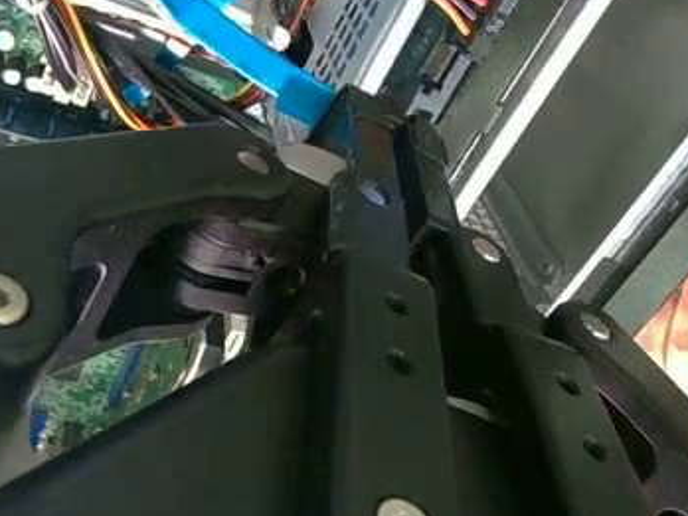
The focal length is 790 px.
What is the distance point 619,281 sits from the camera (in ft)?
0.73

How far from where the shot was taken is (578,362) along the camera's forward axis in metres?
0.10

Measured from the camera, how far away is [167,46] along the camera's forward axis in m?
0.27

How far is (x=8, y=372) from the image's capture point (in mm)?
68

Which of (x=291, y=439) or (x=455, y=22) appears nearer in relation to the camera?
(x=291, y=439)

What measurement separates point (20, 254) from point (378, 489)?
4.1 cm

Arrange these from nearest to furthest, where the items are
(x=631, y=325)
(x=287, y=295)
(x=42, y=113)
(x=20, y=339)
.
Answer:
(x=20, y=339), (x=287, y=295), (x=631, y=325), (x=42, y=113)

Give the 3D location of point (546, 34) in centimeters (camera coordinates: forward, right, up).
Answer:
(19.0, 5.0, 5.5)

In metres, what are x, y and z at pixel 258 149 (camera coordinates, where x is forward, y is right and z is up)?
(0.119, -0.013, 0.017)

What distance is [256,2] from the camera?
309mm

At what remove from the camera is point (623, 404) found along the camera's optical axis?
4.47 inches

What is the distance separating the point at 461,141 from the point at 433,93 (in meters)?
0.02

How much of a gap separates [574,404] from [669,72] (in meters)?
0.17

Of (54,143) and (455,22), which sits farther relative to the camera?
(455,22)

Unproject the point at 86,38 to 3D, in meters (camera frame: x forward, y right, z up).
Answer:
(0.252, -0.086, 0.073)

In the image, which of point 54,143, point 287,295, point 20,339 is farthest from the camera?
point 287,295

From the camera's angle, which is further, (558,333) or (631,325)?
(631,325)

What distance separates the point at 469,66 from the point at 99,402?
32.7 centimetres

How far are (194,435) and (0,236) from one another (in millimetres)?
28

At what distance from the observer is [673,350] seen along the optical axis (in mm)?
480

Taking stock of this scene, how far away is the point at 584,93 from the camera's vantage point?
0.893 ft

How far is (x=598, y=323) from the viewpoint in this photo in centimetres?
12.5

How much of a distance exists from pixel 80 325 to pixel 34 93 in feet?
0.80
